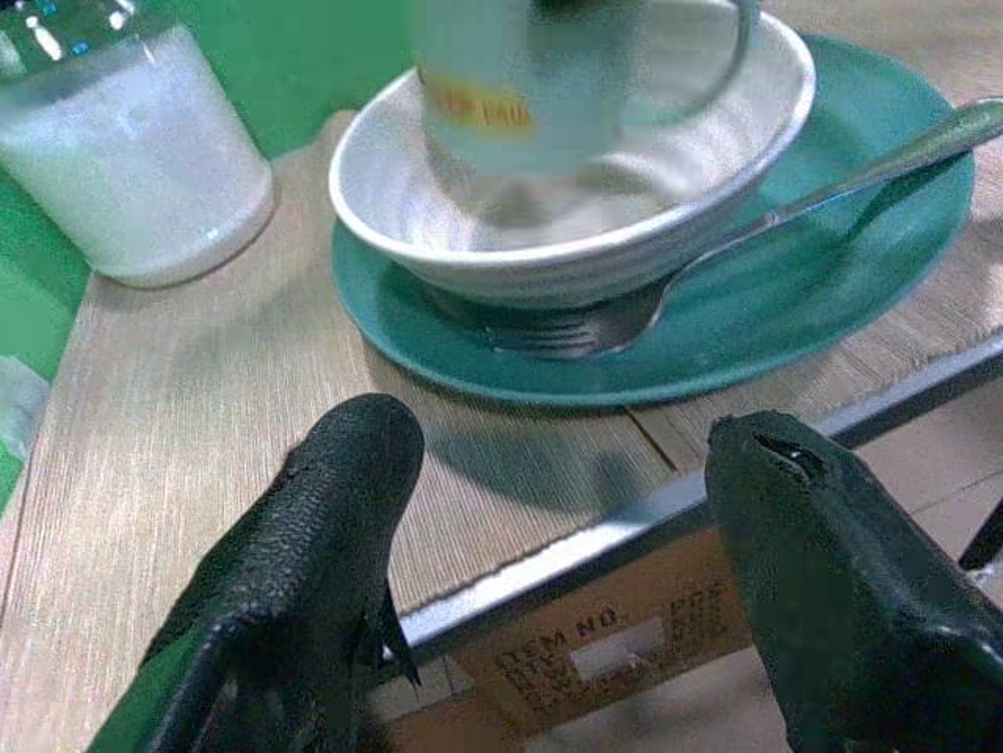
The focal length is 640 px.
- Which sits in front relative to the camera, the mug or the white ribbed ceramic bowl?
- the mug
- From this vantage point, how far off is the round teal plate?
- approximately 0.201 metres
- Width of the yellow label please.
- approximately 0.014 metres
